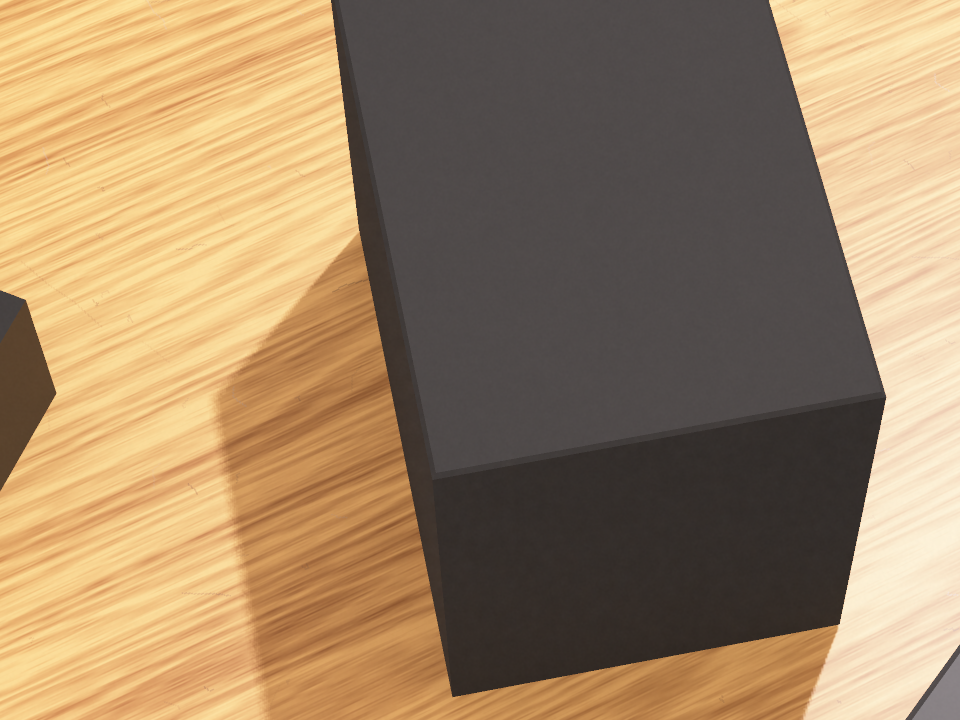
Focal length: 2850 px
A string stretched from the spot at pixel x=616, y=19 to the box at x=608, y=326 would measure 6.6 centimetres.
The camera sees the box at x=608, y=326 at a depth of 49.8 centimetres.
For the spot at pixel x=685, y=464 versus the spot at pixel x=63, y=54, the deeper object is the spot at pixel x=63, y=54.
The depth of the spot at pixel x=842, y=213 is 62.3 centimetres.
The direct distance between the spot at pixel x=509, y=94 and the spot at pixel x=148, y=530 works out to 13.1 centimetres.
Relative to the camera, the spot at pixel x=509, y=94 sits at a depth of 52.2 centimetres.
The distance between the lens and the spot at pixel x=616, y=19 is 53.0 centimetres.
